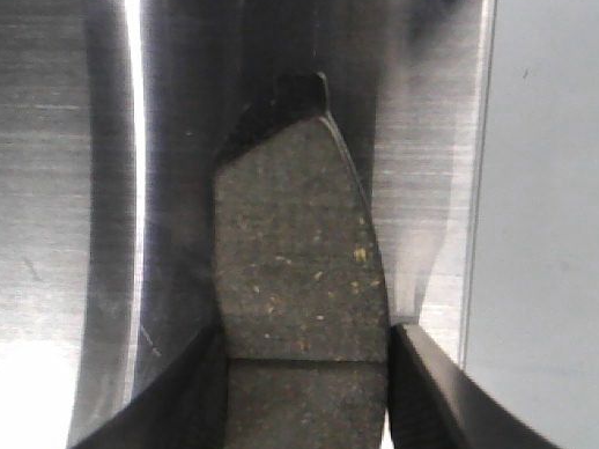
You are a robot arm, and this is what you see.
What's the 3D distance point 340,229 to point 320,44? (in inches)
1.5 inches
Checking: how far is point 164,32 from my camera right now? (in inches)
4.5 inches
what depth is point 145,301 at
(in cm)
12.9 centimetres
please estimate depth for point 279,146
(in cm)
10.1 centimetres
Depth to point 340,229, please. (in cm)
10.5 centimetres
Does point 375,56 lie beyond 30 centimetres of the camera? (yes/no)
No
